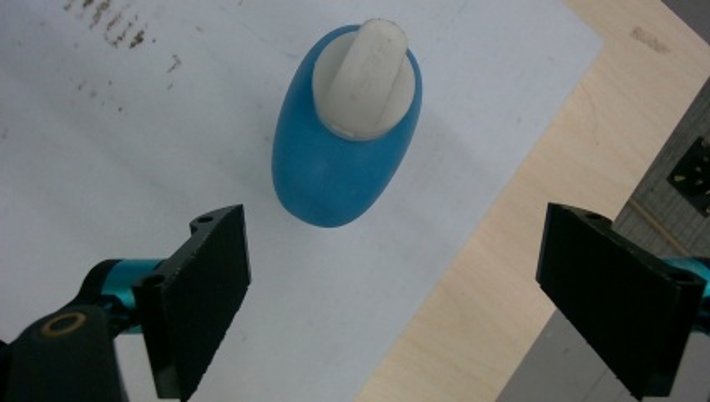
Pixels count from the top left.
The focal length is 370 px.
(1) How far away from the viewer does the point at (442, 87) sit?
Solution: Maybe 12.5 inches.
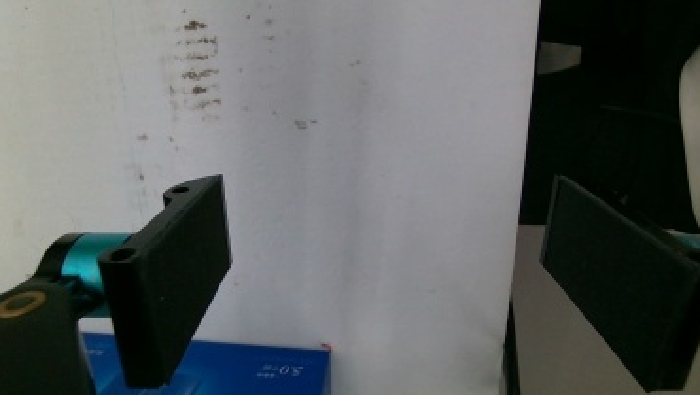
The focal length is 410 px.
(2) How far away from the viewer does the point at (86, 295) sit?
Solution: Maybe 3.0 inches.
